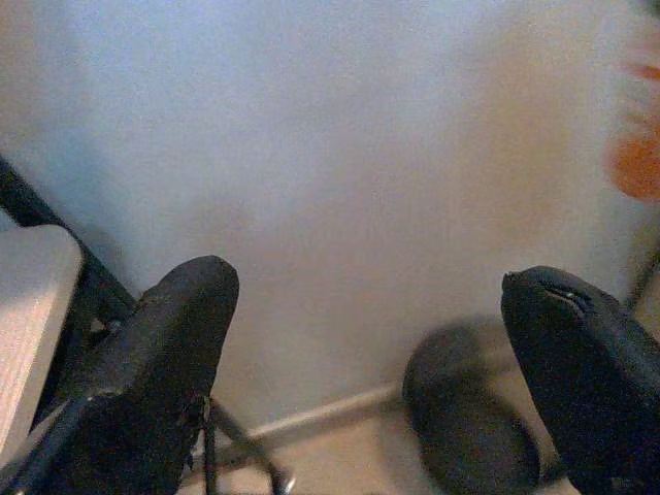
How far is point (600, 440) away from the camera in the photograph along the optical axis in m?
0.07

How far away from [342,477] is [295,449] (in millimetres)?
108

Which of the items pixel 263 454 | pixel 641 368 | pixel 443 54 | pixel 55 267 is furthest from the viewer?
pixel 263 454

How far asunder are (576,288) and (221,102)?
1.020ft

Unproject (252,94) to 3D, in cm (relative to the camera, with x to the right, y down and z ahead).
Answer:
(-6.4, -12.3, 33.3)

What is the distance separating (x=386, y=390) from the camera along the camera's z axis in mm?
800

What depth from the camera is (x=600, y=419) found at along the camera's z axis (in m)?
0.07

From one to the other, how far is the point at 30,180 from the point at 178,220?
118mm

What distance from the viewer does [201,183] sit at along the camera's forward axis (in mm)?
378

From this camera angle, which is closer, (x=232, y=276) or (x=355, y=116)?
(x=232, y=276)

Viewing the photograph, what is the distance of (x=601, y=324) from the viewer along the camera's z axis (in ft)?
0.23

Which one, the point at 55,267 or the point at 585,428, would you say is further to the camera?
the point at 55,267

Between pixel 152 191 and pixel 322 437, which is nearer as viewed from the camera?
pixel 152 191

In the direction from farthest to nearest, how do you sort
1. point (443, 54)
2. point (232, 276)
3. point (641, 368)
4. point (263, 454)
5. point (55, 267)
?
point (263, 454)
point (443, 54)
point (55, 267)
point (232, 276)
point (641, 368)

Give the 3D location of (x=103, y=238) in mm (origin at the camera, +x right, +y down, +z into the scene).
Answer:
(-211, -11, 390)

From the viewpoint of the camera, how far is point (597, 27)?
0.36 meters

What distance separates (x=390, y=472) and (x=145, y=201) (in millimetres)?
680

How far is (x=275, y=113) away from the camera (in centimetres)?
34.9

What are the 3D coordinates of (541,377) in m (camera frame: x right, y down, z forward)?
(0.041, 0.025, 0.084)

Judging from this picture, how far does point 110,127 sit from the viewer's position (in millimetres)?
322

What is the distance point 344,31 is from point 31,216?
285mm

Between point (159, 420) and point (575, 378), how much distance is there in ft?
0.23

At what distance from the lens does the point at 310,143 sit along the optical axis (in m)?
0.38
